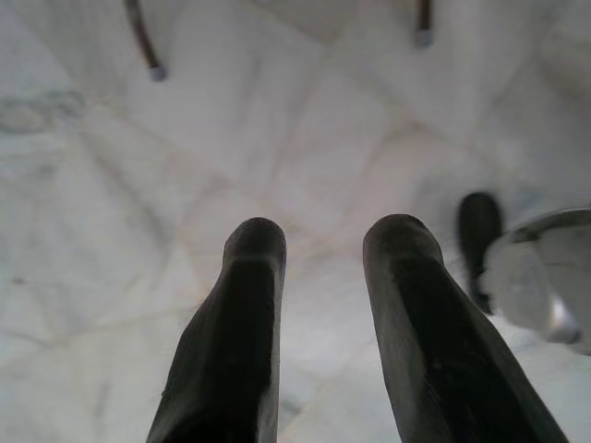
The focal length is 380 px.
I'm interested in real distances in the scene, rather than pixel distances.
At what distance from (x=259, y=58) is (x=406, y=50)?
9.50 inches

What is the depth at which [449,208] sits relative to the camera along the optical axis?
0.595 metres

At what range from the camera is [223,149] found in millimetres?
661

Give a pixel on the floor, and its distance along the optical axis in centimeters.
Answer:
(305,120), 62.6 centimeters

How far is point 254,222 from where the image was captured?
0.099 meters

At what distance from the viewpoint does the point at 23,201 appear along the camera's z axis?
808 millimetres

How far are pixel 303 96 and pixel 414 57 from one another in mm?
183

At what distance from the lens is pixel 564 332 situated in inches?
9.65

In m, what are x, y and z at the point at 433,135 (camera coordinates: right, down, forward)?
(0.211, -0.134, 0.589)

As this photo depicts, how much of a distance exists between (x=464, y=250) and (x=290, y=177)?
0.986ft

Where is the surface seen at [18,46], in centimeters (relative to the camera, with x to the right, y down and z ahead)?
(-58.1, -36.2, 78.0)

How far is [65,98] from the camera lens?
75.2 centimetres

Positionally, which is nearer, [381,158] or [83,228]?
[381,158]

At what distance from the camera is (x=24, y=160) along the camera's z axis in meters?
0.802

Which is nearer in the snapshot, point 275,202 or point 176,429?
point 176,429

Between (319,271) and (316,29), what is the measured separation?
1.321 ft

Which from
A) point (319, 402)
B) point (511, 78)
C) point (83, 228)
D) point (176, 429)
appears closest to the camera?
point (176, 429)

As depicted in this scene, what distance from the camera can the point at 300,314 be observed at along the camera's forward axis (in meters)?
0.664
